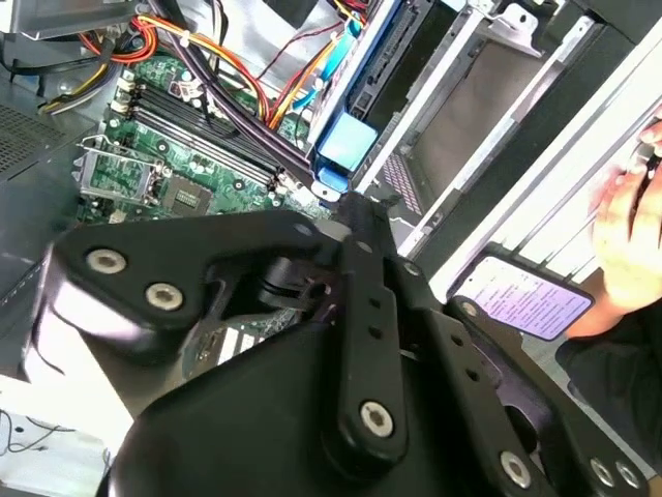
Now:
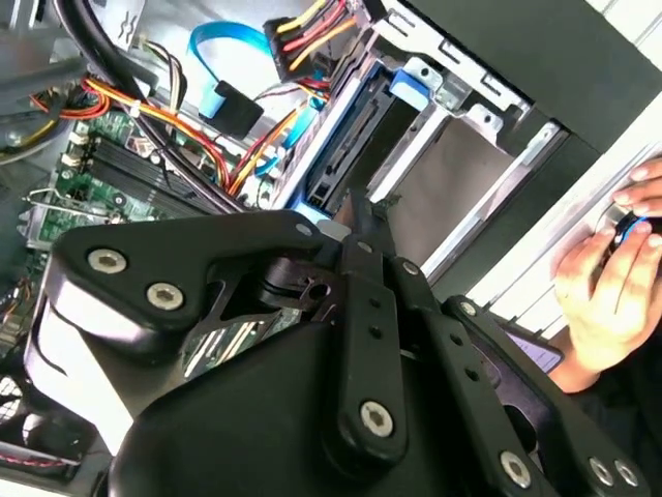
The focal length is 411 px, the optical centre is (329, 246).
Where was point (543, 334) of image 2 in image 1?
[574, 279]
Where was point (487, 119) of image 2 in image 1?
[522, 19]
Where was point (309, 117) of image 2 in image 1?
[346, 45]
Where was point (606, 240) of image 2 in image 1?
[638, 179]
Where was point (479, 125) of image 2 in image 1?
[514, 26]
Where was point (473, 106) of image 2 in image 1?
[508, 6]
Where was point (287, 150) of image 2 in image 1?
[324, 82]
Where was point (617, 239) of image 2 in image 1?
[649, 174]
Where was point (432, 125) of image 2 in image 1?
[469, 29]
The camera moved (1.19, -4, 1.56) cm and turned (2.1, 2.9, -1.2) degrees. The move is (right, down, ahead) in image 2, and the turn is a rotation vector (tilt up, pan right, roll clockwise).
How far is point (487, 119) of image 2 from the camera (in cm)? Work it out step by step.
In image 1: (522, 19)
Lens distortion: small
With the camera's turn undone = (522, 19) rotated by (-2.1, -2.9, 1.2) degrees = (498, 47)
Disparity in y = 47 - 119 = -72 px
Pixels from centre = 47 - 246 = -199 px
Depth = (focal length * move down - pixels from centre * move ahead) / disparity = (411 * (-4) - (-199) * 1.56) / (-72) = (-1644 - (-310.44)) / (-72) = -1333.56 / (-72) = 18.5 cm
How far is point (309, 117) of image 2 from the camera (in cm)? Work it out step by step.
In image 1: (346, 45)
Lens distortion: small
With the camera's turn undone = (346, 45) rotated by (-2.1, -2.9, 1.2) degrees = (329, 64)
Disparity in y = 64 - 117 = -53 px
Pixels from centre = 64 - 246 = -182 px
Depth = (focal length * move down - pixels from centre * move ahead) / disparity = (411 * (-4) - (-182) * 1.56) / (-53) = (-1644 - (-283.92)) / (-53) = -1360.08 / (-53) = 25.7 cm
